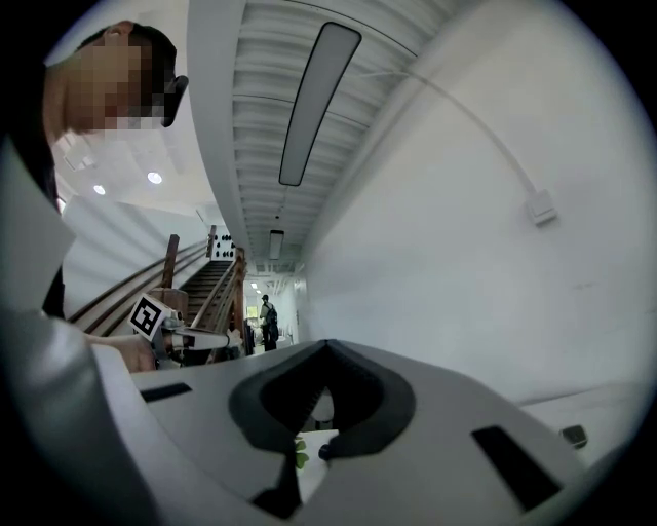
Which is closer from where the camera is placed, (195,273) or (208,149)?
(208,149)

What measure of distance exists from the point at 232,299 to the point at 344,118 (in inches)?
106.48

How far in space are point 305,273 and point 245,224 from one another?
1.475m

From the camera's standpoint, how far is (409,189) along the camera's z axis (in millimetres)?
794

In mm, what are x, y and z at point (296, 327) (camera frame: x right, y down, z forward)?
(-933, 1789, 4049)

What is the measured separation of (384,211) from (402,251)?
32.8 cm

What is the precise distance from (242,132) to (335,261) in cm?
158.8

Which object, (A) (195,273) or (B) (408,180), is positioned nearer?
(B) (408,180)

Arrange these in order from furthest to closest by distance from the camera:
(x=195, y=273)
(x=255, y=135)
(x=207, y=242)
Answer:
(x=207, y=242) > (x=195, y=273) > (x=255, y=135)

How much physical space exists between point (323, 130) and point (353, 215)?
0.826m

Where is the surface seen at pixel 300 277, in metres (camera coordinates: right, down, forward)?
(-0.691, 0.360, 3.558)

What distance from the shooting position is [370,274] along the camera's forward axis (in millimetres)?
1149

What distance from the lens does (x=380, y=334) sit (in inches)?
39.71

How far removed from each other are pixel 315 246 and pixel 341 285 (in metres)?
1.099

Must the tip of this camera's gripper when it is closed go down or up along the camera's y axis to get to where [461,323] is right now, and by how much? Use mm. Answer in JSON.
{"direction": "down", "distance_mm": 202}

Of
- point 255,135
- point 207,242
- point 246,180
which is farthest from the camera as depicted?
point 207,242

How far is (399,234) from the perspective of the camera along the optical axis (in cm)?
87.6

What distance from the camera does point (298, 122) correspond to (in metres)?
0.763

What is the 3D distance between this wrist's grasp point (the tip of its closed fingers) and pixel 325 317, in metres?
2.037

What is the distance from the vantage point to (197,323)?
35.41 inches

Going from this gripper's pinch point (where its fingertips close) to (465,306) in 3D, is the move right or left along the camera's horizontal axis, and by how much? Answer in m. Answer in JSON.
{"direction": "right", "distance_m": 0.563}

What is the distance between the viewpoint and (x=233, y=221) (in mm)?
1903

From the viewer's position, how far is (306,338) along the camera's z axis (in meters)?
3.030

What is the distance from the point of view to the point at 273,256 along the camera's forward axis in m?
3.227

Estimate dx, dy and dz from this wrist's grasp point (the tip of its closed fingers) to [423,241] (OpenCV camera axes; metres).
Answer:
(0.486, -0.158, 0.616)

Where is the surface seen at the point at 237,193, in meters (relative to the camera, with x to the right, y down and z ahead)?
(-1.096, -0.818, 1.597)

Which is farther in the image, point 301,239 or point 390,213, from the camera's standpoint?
point 301,239
